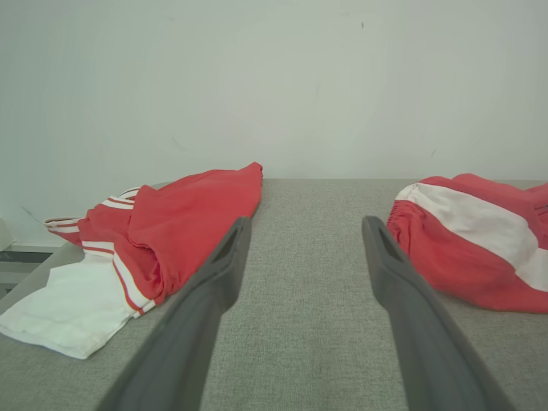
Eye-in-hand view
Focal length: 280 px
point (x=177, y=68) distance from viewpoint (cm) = 58.8
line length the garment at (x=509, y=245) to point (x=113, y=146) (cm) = 75.3
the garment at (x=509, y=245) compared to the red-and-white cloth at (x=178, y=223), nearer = garment
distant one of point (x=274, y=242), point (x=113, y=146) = point (x=113, y=146)
